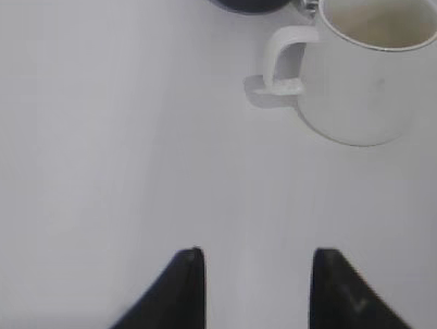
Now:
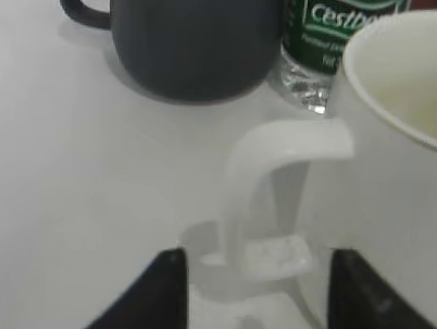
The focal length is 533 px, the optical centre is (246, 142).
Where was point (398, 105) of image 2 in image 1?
[348, 20]
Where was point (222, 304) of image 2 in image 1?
[262, 108]
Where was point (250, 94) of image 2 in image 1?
[281, 9]
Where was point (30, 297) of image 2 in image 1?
[179, 100]
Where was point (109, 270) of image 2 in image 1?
[211, 92]
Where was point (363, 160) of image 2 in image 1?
[321, 43]
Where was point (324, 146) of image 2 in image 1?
[307, 37]
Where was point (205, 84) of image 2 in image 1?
[256, 3]
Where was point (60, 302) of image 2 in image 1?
[192, 103]
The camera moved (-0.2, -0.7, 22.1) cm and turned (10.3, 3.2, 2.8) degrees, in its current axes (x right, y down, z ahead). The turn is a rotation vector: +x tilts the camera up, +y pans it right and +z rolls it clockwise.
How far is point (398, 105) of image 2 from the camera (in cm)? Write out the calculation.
Same point in image 1: (348, 20)
Lens distortion: small
Corrected for the turn = (348, 20) rotated by (-10.3, -3.2, -2.8) degrees = (312, 115)
Parallax in x = 312 - 398 = -86 px
Pixels from centre = 312 - 246 = 66 px
Depth = (focal length × move right - pixels from centre × move ahead) / parallax = (533 × (-0.2) - 66 × 22.1) / (-86) = (-106.6 - 1458.6) / (-86) = -1565.2 / (-86) = 18.2 cm
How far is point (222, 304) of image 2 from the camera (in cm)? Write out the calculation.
Same point in image 1: (262, 108)
Lens distortion: small
Corrected for the turn = (262, 108) rotated by (-10.3, -3.2, -2.8) degrees = (233, 204)
Parallax in y = 204 - 304 = -100 px
Pixels from centre = 204 - 142 = 62 px
Depth = (focal length × move down - pixels from centre × move ahead) / parallax = (533 × (-0.7) - 62 × 22.1) / (-100) = (-373.1 - 1370.2) / (-100) = -1743.3 / (-100) = 17.4 cm
